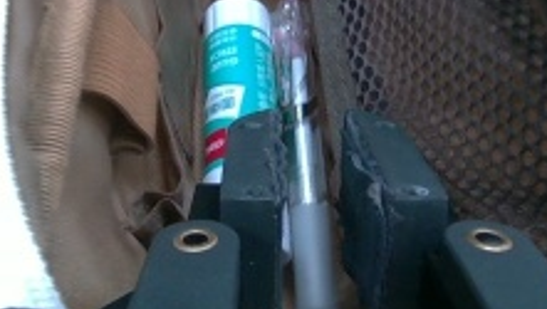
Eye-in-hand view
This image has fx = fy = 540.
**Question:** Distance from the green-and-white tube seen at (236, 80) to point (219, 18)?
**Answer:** 3 centimeters.

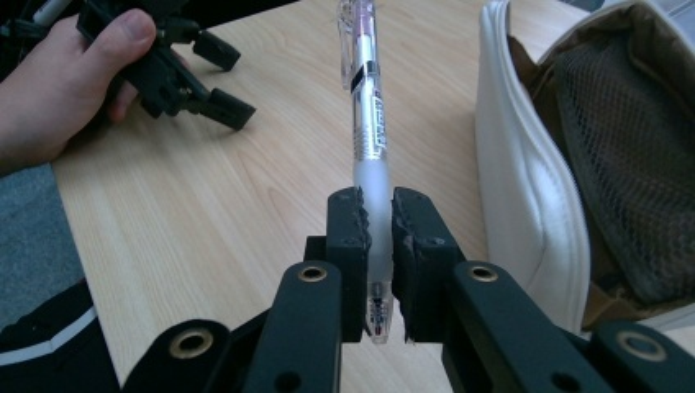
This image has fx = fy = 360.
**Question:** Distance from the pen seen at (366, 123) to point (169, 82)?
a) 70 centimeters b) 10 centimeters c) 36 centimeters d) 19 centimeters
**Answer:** d)

